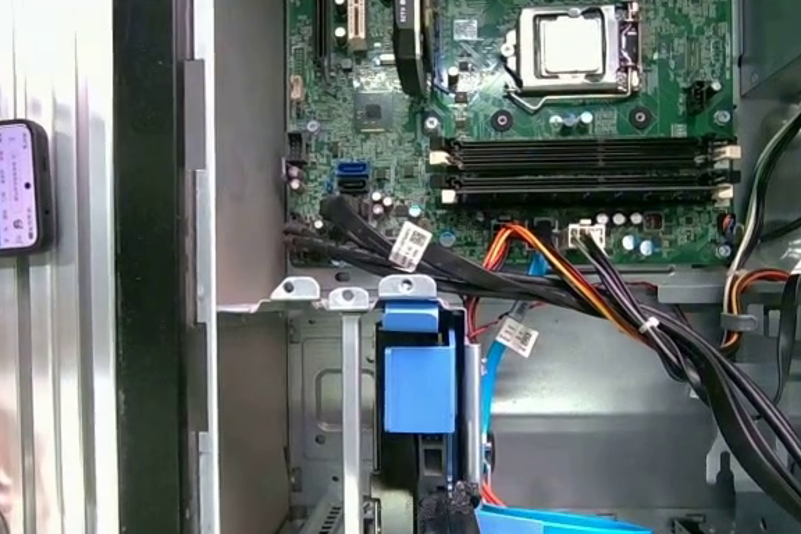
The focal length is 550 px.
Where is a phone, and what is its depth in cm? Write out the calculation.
Location: (4, 187)
Edges: (11, 120), (11, 255)
Span in the image = 255 - 120 = 135 px
Real span ≈ 8.0 cm
Depth = focal length · real span / span in the image = 550 · 8.0 / 135 = 32.6 cm
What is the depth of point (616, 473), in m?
0.316
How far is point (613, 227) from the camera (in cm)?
29.4
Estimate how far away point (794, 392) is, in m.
0.299
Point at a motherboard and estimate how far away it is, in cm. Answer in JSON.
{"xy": [524, 131], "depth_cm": 30.1}
